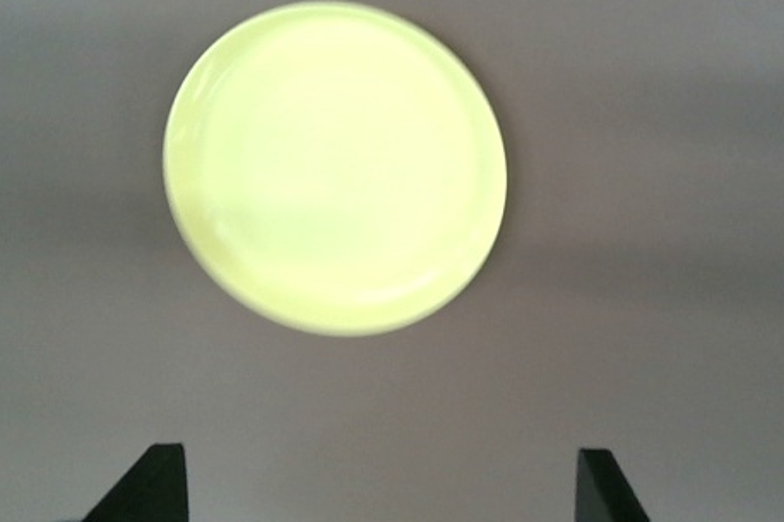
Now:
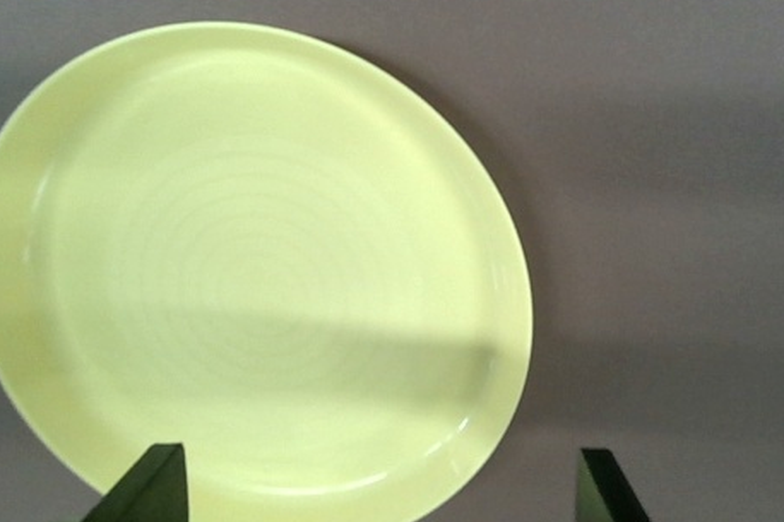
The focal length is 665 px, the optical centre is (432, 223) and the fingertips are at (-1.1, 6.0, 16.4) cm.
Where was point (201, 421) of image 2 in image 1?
[297, 259]
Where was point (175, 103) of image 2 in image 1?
[295, 54]
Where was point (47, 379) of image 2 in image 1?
[206, 229]
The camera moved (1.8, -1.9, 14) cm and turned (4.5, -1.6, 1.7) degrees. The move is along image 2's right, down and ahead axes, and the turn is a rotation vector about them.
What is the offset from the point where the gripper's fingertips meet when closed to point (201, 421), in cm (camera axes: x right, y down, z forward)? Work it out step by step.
Match in image 1: (297, 259)
Lens distortion: small
Corrected for the turn = (297, 259) rotated by (-4.5, 1.6, -1.7) degrees = (317, 315)
Parallax in x = 317 - 201 = 116 px
Pixels from centre = 317 - 432 = -115 px
Depth = (focal length * move right - pixels from centre * move ahead) / parallax = (665 * 1.8 - (-115) * 14) / 116 = (1197 - (-1610)) / 116 = 2807 / 116 = 24.2 cm
Right of the camera = (x - centre x) * depth / focal length = (201 - 432) * 24.2 / 665 = -8.4 cm
Down from the camera = (y - centre y) * depth / focal length = (421 - 223) * 24.2 / 665 = 7.2 cm
Offset = (right, down, depth) - fingertips = (-8.4, 7.2, 24.2) - (-1.1, 6.0, 16.4) = (-7.3, 1.2, 7.8) cm
Between the fingers? no
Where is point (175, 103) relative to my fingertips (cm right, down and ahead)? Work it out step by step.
Match in image 1: (295, 54)
Lens distortion: small
Corrected for the turn = (295, 54) rotated by (-4.5, 1.6, -1.7) degrees = (312, 113)
Parallax in x = 312 - 175 = 137 px
Pixels from centre = 312 - 432 = -120 px
Depth = (focal length * move right - pixels from centre * move ahead) / parallax = (665 * 1.8 - (-120) * 14) / 137 = (1197 - (-1680)) / 137 = 2877 / 137 = 21.0 cm
Right of the camera = (x - centre x) * depth / focal length = (175 - 432) * 21.0 / 665 = -8.1 cm
Down from the camera = (y - centre y) * depth / focal length = (103 - 223) * 21.0 / 665 = -3.8 cm
Offset = (right, down, depth) - fingertips = (-8.1, -3.8, 21.0) - (-1.1, 6.0, 16.4) = (-7.0, -9.8, 4.6) cm
Between the fingers? no
